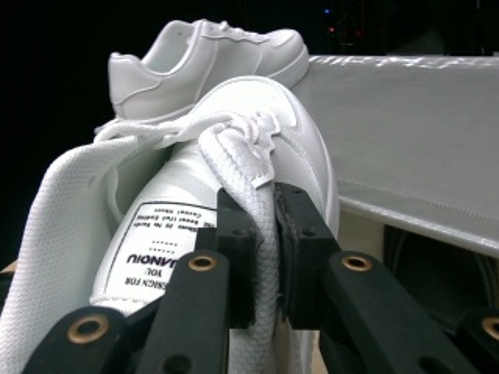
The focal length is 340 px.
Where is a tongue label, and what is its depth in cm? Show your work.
Pixel: (166, 222)
Opposite edges: (116, 294), (186, 204)
Apparent size = √((186 − 116)² + (294 − 204)²) = 114 px
Physical size ≈ 3.3 cm
Depth = focal length × physical size ÷ apparent size = 340 × 3.3 ÷ 114 = 9.8 cm
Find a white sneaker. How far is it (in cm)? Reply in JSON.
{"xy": [205, 52], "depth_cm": 33.5}
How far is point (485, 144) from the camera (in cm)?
25.3
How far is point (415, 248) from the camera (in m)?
0.390
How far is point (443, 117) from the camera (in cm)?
29.2
